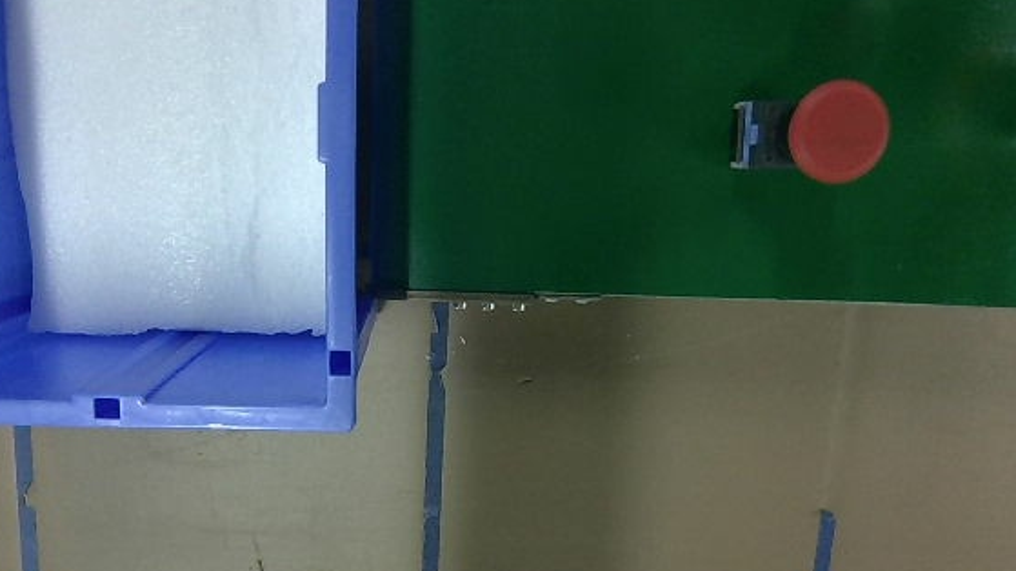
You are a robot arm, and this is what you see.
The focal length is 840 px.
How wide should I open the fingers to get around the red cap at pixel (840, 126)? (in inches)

1.5 inches

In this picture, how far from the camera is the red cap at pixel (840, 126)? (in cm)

33.0 centimetres

